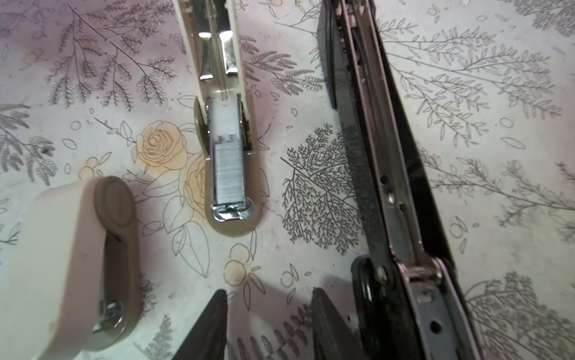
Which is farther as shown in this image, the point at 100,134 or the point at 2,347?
the point at 100,134

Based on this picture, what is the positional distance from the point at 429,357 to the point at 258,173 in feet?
0.29

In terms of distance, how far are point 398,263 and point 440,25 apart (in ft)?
0.50

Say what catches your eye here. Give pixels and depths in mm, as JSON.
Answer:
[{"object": "black stapler", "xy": [371, 150], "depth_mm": 101}, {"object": "beige stapler", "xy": [233, 226], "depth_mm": 104}]

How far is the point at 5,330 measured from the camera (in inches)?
2.53

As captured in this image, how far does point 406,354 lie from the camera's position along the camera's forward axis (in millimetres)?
80

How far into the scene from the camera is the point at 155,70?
14.0cm

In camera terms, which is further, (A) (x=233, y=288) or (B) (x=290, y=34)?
(B) (x=290, y=34)

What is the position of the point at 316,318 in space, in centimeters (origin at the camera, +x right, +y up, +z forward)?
(1.0, -4.8, 8.8)

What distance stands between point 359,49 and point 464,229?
0.310 ft

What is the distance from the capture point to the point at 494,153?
0.13 m

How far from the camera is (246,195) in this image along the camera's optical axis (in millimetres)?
102

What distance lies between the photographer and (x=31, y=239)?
0.247ft

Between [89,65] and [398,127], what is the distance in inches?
7.45

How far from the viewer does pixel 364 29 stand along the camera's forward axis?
0.382 feet

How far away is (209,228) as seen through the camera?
0.11m

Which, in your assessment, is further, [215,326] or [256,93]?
[256,93]

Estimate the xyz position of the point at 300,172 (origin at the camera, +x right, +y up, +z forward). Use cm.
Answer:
(0.6, 0.4, 12.3)
